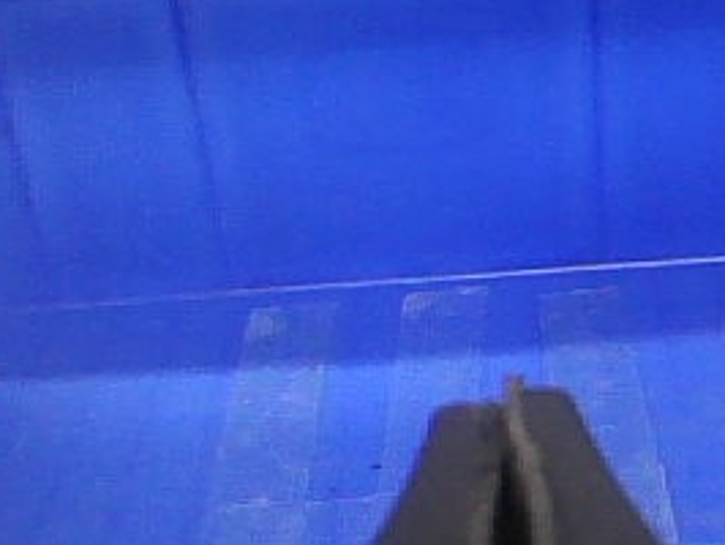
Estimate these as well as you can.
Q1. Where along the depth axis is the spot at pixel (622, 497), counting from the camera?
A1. 3.8 in.

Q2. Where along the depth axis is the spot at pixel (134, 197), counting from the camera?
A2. 18.3 in.

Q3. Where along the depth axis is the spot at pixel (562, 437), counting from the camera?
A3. 4.2 in.

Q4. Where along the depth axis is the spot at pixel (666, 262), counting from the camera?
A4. 18.4 in.

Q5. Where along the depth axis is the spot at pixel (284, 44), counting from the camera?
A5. 17.0 in.

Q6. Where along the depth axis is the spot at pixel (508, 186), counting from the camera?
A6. 17.9 in.

